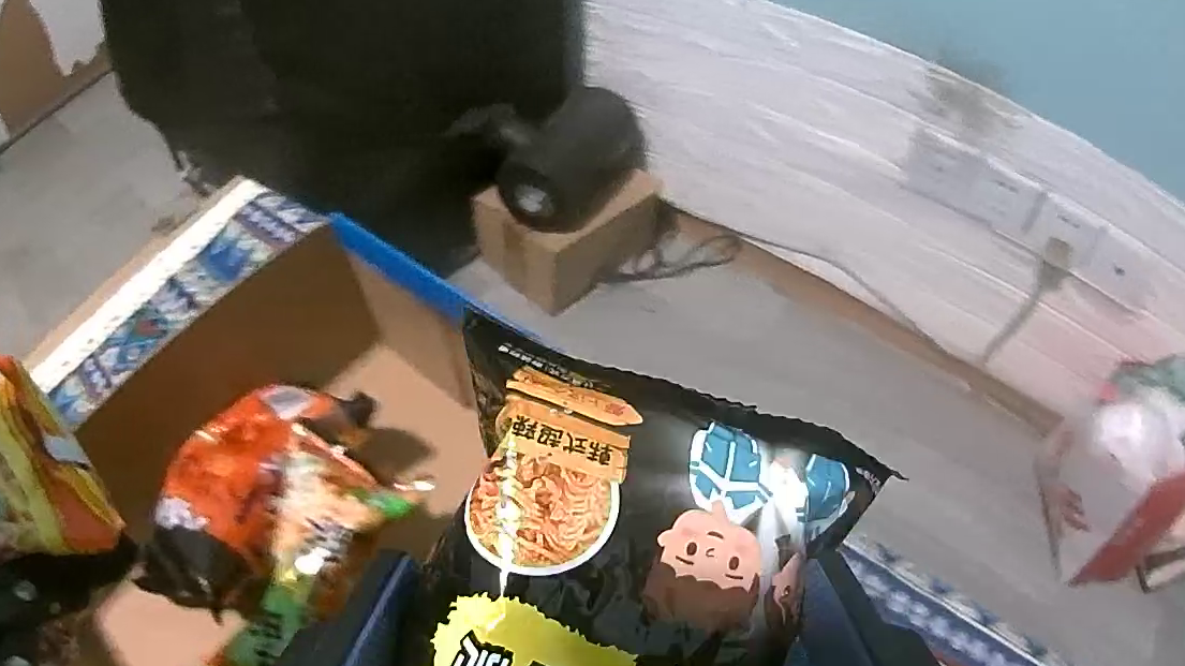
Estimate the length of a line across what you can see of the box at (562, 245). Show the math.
Actual size ≈ 26.7 cm
Endpoints: (482, 255), (655, 235)
Size in the image = √((655 - 482)² + (255 - 235)²) = 174 px
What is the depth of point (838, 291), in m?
0.937
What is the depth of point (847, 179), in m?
0.800
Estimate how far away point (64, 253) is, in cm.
110.6
